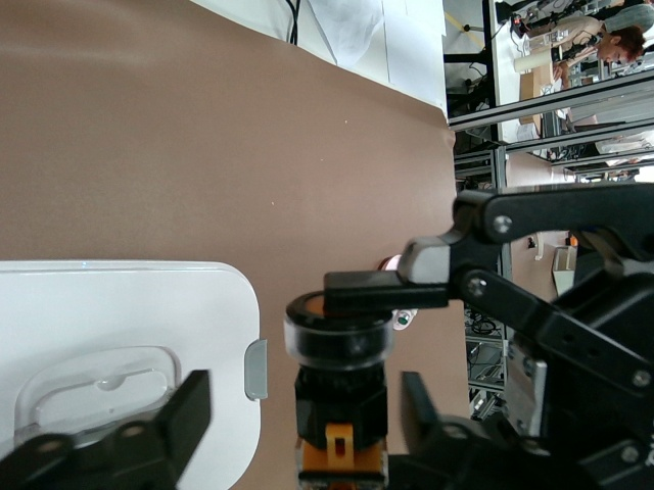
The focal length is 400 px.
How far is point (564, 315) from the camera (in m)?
0.143
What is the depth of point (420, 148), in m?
1.128
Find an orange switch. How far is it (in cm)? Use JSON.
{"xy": [341, 412], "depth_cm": 14.6}
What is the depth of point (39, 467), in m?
0.095
